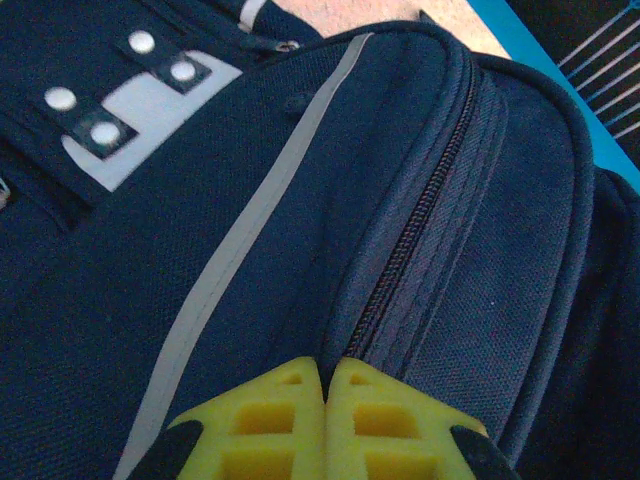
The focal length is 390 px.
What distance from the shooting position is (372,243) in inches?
3.44

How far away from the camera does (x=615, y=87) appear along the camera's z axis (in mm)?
448

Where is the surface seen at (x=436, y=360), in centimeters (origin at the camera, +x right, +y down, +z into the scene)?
(2.9, 3.0, 9.5)

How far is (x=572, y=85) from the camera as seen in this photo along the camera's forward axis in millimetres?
481

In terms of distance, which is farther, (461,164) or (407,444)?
(461,164)

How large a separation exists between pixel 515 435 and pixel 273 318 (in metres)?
0.067

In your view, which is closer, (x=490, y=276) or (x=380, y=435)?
(x=380, y=435)

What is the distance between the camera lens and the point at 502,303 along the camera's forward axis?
100 millimetres

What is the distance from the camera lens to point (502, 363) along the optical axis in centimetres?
9.5

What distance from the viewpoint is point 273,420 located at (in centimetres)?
7.2

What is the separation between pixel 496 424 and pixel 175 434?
72mm

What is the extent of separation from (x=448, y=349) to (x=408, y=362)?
0.011 meters

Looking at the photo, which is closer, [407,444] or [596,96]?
[407,444]

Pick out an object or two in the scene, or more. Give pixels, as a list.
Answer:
- backpack [251,150]

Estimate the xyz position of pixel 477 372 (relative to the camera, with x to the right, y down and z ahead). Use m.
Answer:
(0.038, 0.032, 0.094)

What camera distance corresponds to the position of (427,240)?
9.6 cm

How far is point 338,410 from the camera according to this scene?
0.220 feet

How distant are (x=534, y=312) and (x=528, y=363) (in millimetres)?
13
